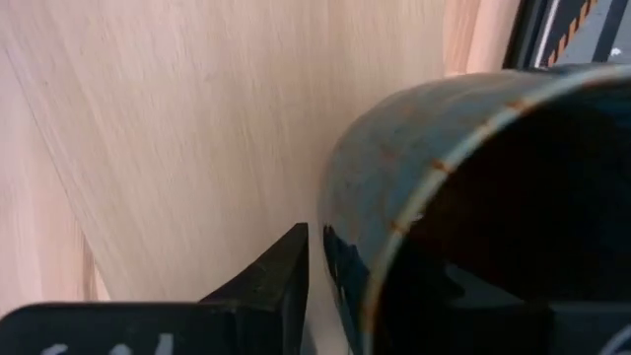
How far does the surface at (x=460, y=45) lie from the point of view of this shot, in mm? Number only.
289
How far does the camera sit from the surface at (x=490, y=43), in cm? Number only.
29.6
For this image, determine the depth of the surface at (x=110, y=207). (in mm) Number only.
162
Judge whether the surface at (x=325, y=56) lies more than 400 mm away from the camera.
No.
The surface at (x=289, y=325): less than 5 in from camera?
Yes.
